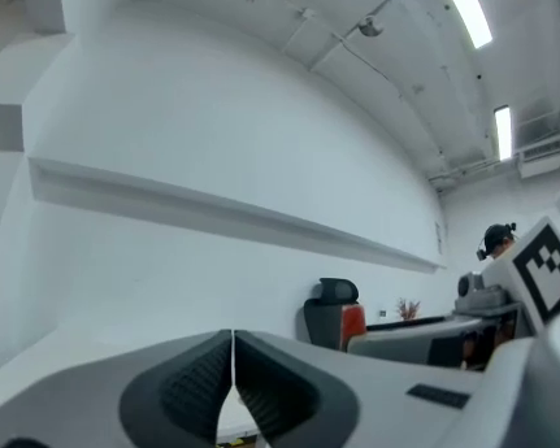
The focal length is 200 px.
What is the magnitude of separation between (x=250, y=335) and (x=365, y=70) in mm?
2496

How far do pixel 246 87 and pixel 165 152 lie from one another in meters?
0.765

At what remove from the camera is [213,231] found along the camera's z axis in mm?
987

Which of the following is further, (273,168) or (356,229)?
(356,229)

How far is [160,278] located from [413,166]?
146.62 inches

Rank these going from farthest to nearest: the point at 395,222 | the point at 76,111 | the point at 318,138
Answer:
the point at 395,222
the point at 318,138
the point at 76,111

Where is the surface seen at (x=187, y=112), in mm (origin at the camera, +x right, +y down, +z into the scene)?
(-452, -593, 869)

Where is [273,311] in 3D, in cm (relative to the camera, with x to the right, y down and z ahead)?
(-2.6, 51.6, 110.8)

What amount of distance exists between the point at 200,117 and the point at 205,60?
0.531m

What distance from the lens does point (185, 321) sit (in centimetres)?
80.1

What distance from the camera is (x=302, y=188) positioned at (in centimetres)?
122.1

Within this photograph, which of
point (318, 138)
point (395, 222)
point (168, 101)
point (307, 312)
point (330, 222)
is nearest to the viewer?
point (168, 101)

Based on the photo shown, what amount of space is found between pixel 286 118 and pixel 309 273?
107.6 centimetres

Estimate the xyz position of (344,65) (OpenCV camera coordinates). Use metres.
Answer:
(0.717, -1.579, 1.704)

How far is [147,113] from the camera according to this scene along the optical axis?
2.420ft

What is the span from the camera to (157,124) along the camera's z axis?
2.500 ft

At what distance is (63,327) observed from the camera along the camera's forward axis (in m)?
0.455

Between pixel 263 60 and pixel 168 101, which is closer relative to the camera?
pixel 168 101

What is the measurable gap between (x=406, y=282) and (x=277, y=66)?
270.2 cm

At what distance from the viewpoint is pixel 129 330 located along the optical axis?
0.638 meters

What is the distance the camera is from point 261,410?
0.073 m

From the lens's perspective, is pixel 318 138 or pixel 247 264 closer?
pixel 247 264

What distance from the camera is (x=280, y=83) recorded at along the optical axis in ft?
4.523
